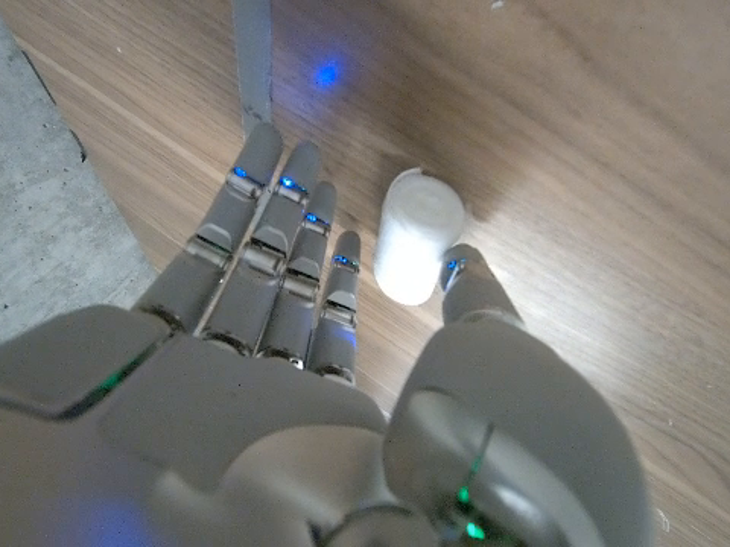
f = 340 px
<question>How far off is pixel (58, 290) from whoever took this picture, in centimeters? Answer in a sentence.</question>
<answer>Pixel (58, 290) is at a depth of 39.2 centimetres.</answer>
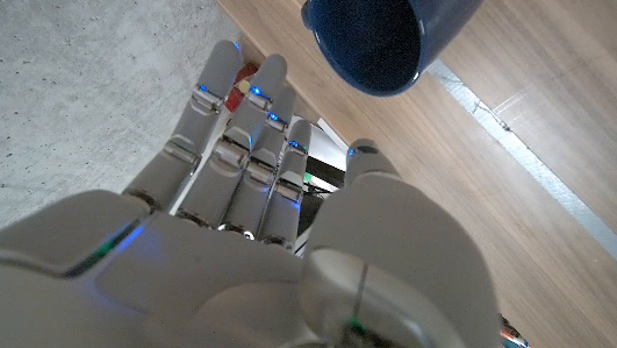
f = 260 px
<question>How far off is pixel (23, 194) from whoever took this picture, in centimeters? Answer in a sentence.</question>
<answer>Pixel (23, 194) is at a depth of 46.7 centimetres.</answer>
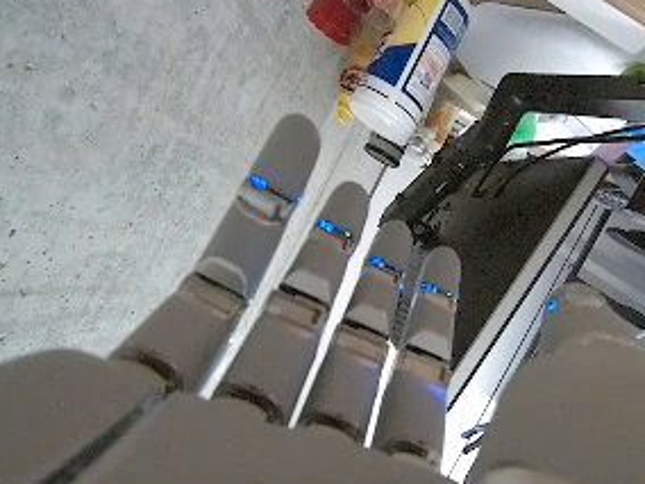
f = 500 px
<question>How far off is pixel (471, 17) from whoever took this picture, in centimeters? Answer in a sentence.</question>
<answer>Pixel (471, 17) is at a depth of 79.0 centimetres.</answer>
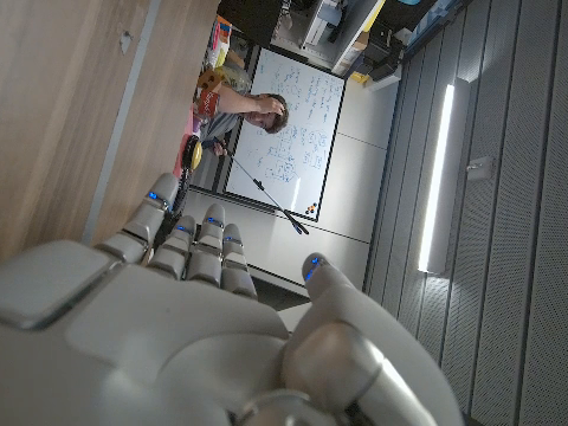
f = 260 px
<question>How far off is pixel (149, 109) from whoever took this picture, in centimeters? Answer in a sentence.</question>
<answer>Pixel (149, 109) is at a depth of 29.2 centimetres.</answer>
